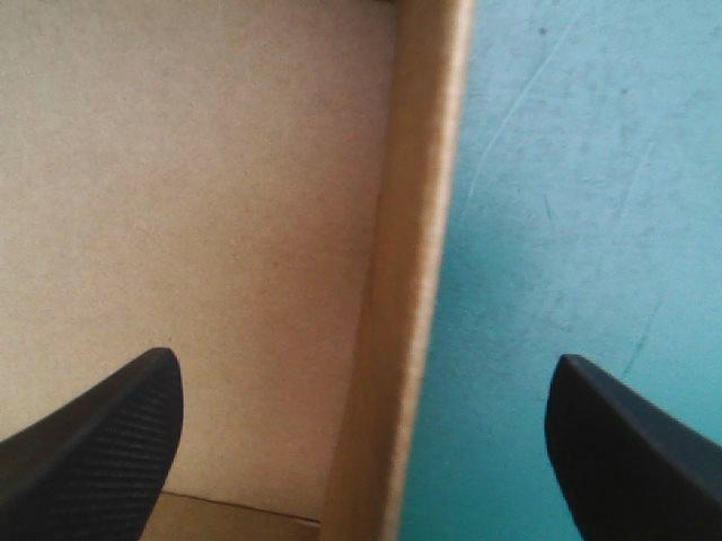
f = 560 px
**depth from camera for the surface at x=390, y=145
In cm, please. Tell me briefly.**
The surface at x=390, y=145 lies at roughly 16.8 cm from the camera.

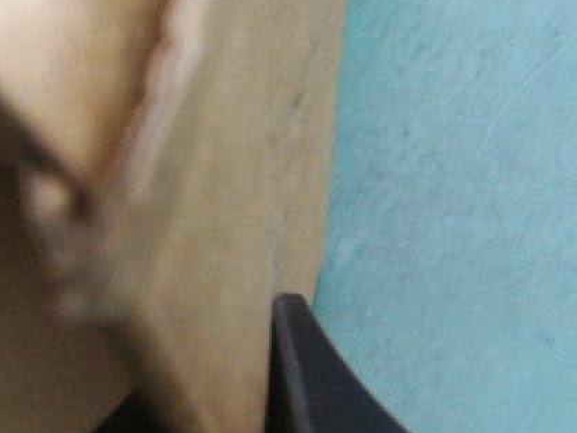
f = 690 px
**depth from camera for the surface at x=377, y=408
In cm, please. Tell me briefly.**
The surface at x=377, y=408 lies at roughly 8.6 cm from the camera.

